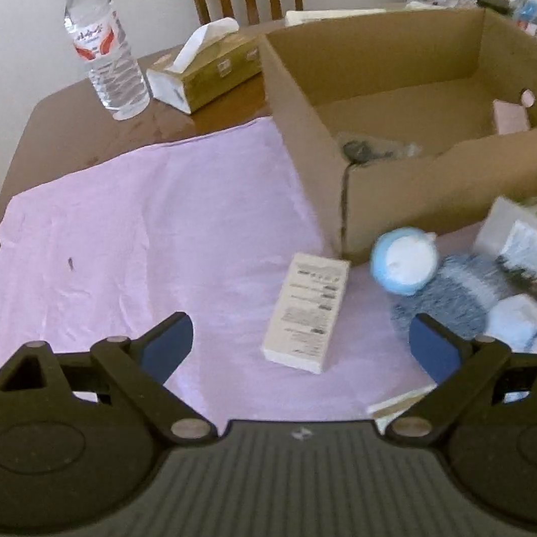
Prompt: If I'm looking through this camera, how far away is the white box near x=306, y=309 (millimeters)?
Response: roughly 242 mm

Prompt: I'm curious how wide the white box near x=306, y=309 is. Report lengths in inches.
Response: roughly 1.6 in

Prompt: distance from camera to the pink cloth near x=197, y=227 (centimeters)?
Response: roughly 31.9 cm

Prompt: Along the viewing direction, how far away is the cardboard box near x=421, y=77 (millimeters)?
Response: roughly 421 mm

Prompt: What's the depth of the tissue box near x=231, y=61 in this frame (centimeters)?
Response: roughly 43.6 cm

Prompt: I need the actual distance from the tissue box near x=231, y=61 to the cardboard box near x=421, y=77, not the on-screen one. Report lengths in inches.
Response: roughly 9.4 in

